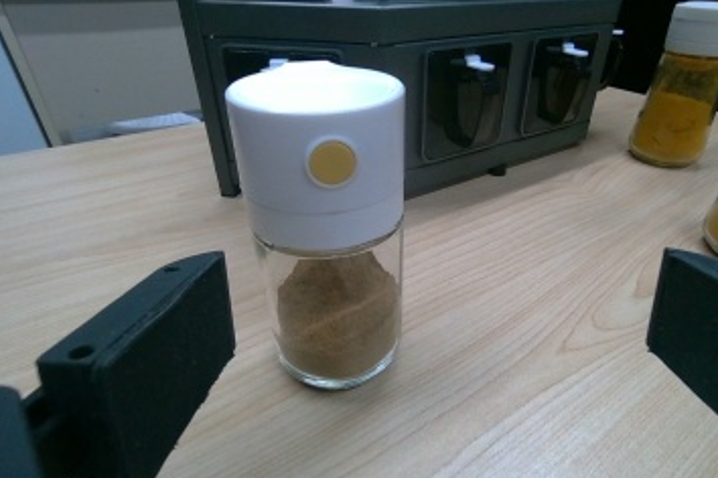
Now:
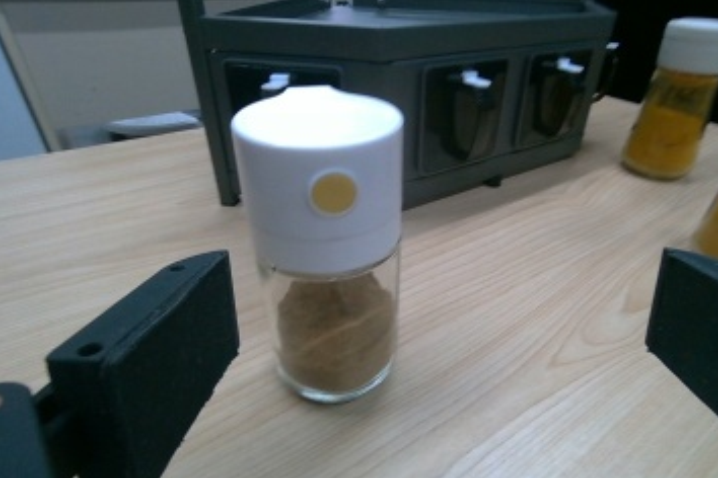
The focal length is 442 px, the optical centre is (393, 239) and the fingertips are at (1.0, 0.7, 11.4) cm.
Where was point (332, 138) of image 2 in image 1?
[330, 104]
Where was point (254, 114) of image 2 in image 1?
[250, 84]
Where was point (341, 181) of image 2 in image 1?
[340, 149]
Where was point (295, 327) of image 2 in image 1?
[295, 311]
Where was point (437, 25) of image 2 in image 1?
[438, 6]
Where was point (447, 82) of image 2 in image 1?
[450, 66]
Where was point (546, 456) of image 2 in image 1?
[557, 443]
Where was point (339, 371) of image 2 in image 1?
[341, 356]
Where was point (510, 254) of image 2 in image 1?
[516, 241]
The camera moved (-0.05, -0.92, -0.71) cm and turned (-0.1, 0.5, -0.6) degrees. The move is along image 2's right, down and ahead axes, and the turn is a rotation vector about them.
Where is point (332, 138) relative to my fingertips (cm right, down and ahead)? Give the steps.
Same point in image 1: (330, 104)
Lens distortion: small
With the camera's turn undone = (330, 104) rotated by (0.1, -0.5, 0.6) degrees = (327, 102)
Shift in y = 102 - 138 = -36 px
Pixels from centre = 102 - 239 = -137 px
Depth = (focal length · move down - pixels from centre · move ahead) / shift = (442 · (-0.92) - (-137) · (-0.71)) / (-36) = (-406.64 - 97.27) / (-36) = -503.91 / (-36) = 14.0 cm
Right of the camera = (x - centre x) · depth / focal length = (332 - 393) · 14.0 / 442 = -1.9 cm
Down from the camera = (y - centre y) · depth / focal length = (138 - 239) · 14.0 / 442 = -3.2 cm
Offset = (right, down, depth) - fingertips = (-1.9, -3.2, 14.0) - (1.0, 0.7, 11.4) = (-2.9, -3.9, 2.6) cm
Between the fingers? no
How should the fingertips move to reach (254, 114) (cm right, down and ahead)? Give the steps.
Same point in image 1: (250, 84)
Lens distortion: small
With the camera's turn undone = (250, 84) rotated by (0.1, -0.5, 0.6) degrees = (247, 81)
Shift in y = 81 - 114 = -33 px
Pixels from centre = 81 - 239 = -158 px
Depth = (focal length · move down - pixels from centre · move ahead) / shift = (442 · (-0.92) - (-158) · (-0.71)) / (-33) = (-406.64 - 112.18) / (-33) = -518.82 / (-33) = 15.7 cm
Right of the camera = (x - centre x) · depth / focal length = (254 - 393) · 15.7 / 442 = -4.9 cm
Down from the camera = (y - centre y) · depth / focal length = (114 - 239) · 15.7 / 442 = -4.4 cm
Offset = (right, down, depth) - fingertips = (-4.9, -4.4, 15.7) - (1.0, 0.7, 11.4) = (-5.9, -5.1, 4.3) cm
Between the fingers? no
